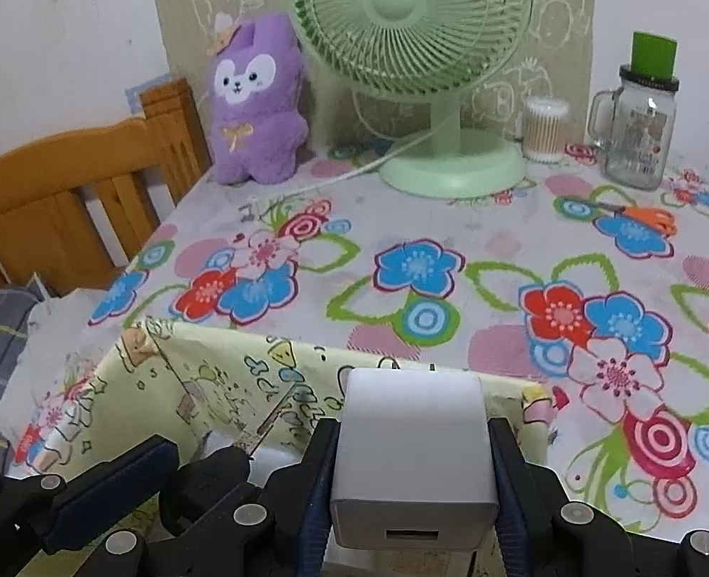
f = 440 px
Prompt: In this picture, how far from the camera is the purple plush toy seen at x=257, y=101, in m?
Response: 0.483

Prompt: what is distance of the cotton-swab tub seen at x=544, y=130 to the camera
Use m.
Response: 0.470

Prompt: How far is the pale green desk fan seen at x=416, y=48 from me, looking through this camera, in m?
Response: 0.323

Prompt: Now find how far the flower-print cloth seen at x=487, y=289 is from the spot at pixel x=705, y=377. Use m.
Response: 0.179

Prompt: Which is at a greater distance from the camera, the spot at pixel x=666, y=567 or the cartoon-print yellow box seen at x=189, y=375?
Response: cartoon-print yellow box seen at x=189, y=375

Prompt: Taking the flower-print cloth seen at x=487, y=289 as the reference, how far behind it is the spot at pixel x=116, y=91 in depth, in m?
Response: 0.260

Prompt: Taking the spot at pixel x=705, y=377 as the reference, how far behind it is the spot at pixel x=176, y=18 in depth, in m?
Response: 0.280

